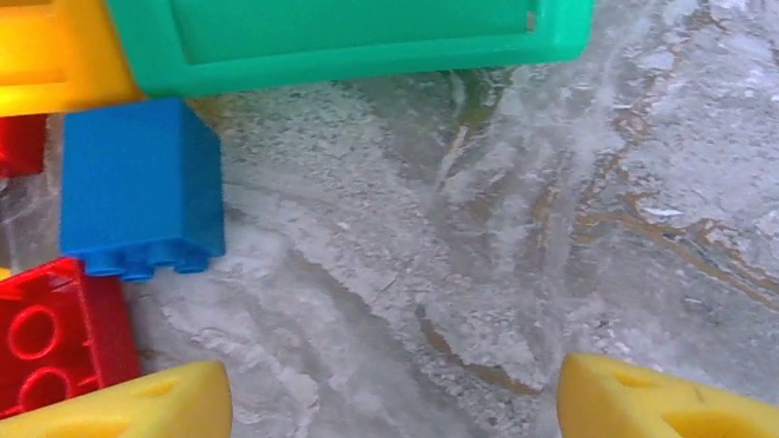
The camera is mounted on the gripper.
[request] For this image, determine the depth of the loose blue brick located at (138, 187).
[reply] Depth: 14 cm.
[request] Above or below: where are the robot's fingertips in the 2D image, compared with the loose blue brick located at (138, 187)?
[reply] The robot's fingertips appear below the loose blue brick located at (138, 187) in the 2D image.
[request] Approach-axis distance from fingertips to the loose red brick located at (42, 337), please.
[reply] It's 4 cm.
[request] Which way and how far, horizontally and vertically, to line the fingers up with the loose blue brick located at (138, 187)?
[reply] It needs 6 cm to the left and 1 cm up.
